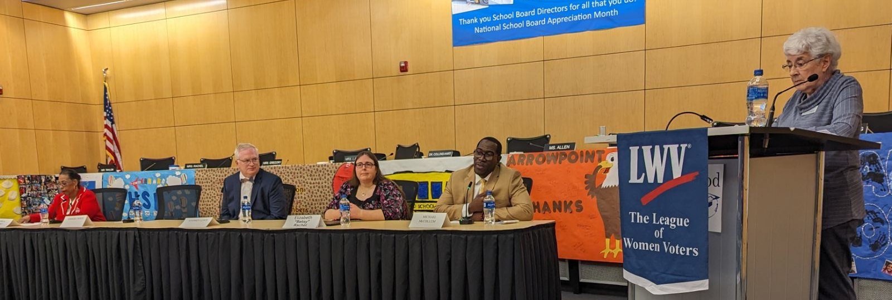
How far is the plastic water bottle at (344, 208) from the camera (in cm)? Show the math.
Endpoints: (344, 193), (345, 226)
Physical size ≈ 17.9 cm
Size in the image = sqrt((345 - 344)^2 + (226 - 193)^2) = 33 px
Focal length ≈ 460 px
Depth = focal length * physical size / size in the image = 460 * 17.9 / 33 = 249.5 cm
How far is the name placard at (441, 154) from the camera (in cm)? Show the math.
Endpoints: (427, 155), (455, 153)
Physical size ≈ 26.9 cm
Size in the image = sqrt((455 - 427)^2 + (155 - 153)^2) = 28 px
Depth = focal length * physical size / size in the image = 460 * 26.9 / 28 = 441.9 cm
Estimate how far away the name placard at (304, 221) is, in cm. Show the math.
Endpoints: (282, 225), (326, 225)
Physical size ≈ 21.8 cm
Size in the image = 326 - 282 = 44 px
Depth = focal length * physical size / size in the image = 460 * 21.8 / 44 = 227.9 cm
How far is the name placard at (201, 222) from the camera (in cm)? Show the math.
Endpoints: (179, 224), (219, 223)
Physical size ≈ 21.8 cm
Size in the image = sqrt((219 - 179)^2 + (224 - 223)^2) = 40 px
Depth = focal length * physical size / size in the image = 460 * 21.8 / 40 = 250.7 cm
